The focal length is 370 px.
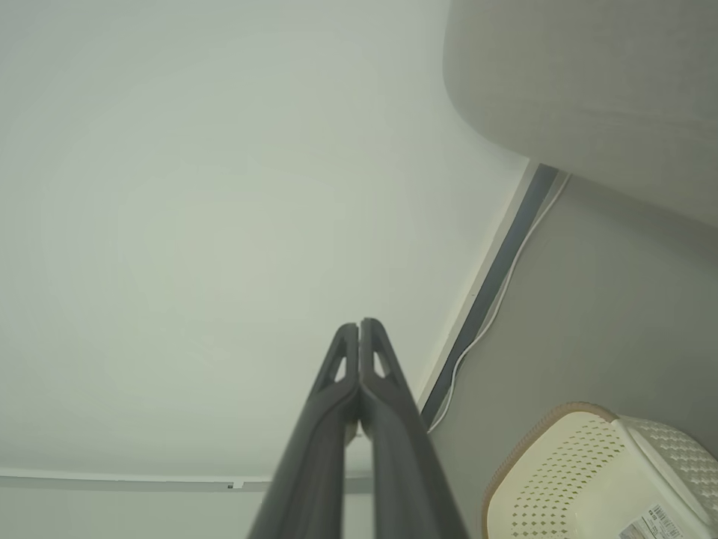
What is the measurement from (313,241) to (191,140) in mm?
250

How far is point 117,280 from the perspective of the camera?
2.112 feet

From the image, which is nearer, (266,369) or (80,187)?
(80,187)

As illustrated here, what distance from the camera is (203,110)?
55.7 cm

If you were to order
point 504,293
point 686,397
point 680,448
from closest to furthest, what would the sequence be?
point 680,448 → point 686,397 → point 504,293

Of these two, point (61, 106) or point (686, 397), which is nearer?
point (686, 397)

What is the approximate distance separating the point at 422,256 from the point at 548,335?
273 mm

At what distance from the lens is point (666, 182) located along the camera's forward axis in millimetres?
198

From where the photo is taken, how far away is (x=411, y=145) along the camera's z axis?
644mm

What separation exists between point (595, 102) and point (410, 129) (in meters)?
0.443

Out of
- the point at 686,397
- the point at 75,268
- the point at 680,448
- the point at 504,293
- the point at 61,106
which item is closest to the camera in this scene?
the point at 680,448

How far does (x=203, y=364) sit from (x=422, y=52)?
702mm

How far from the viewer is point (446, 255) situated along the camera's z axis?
0.761 meters

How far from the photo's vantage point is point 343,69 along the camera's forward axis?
572mm

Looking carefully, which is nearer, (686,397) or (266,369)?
(686,397)

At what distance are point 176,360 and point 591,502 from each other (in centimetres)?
76.5

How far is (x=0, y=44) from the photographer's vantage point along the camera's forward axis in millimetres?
469

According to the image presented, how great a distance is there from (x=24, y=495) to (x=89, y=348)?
0.440 meters

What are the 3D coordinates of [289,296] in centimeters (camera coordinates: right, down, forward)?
(-14.0, 5.5, 73.0)

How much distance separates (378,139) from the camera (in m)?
0.628

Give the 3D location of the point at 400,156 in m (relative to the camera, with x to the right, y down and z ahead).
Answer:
(0.070, -0.192, 0.649)

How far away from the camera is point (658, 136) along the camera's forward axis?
18.2 cm

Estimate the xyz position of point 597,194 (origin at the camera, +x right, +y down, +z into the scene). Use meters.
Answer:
(0.390, -0.123, 0.611)
